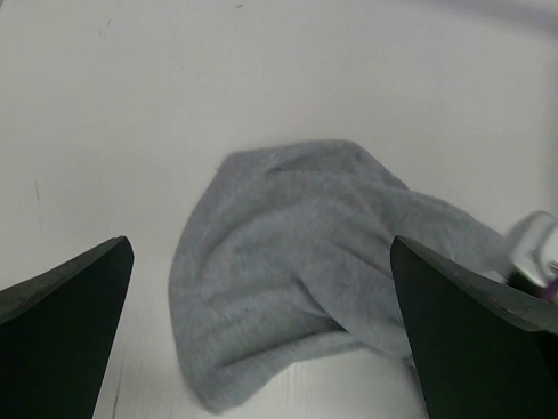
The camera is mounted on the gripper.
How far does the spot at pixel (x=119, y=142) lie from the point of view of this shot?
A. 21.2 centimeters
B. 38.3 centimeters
B.
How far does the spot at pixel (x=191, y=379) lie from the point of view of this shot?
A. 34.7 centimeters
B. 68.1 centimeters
A.
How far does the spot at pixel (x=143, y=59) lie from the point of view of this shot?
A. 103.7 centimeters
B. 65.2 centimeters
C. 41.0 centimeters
C.
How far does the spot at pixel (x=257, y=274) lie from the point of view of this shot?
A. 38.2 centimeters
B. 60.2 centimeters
A.
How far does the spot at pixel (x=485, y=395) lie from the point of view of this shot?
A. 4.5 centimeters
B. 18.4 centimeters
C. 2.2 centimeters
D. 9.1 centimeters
D.
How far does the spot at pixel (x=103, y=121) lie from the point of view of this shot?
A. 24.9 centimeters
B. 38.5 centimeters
B.
